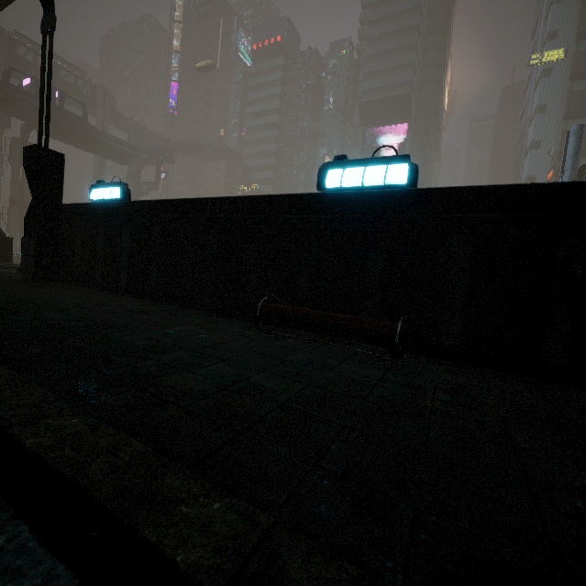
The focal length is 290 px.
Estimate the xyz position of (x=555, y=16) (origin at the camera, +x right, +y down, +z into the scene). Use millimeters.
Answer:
(44170, -46410, 49617)

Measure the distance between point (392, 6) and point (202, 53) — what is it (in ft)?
167

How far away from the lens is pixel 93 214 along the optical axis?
6830 millimetres

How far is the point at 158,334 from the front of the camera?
3.27m

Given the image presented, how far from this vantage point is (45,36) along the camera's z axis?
6.56 m

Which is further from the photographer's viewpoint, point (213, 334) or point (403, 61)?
point (403, 61)

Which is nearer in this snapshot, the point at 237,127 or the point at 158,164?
the point at 158,164

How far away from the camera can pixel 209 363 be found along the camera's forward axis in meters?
2.47

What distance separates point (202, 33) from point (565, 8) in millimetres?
76809

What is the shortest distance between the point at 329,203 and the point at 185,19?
339 ft

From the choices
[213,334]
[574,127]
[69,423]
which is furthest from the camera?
[574,127]

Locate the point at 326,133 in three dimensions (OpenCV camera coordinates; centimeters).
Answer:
(699, -3299, 6098)

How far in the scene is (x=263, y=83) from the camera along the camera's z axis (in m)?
65.5

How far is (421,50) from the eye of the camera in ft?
176

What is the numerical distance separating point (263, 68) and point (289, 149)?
64.2 feet

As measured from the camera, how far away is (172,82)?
76.3m

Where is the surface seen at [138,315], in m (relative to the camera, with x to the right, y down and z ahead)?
(-2.21, 0.34, 4.19)

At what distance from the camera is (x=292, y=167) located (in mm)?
63367

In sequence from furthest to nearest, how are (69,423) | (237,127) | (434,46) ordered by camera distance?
(237,127) → (434,46) → (69,423)

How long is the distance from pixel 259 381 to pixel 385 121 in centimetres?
6365

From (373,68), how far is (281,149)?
22420 millimetres

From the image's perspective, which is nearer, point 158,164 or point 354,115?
point 158,164

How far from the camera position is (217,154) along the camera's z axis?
6724cm
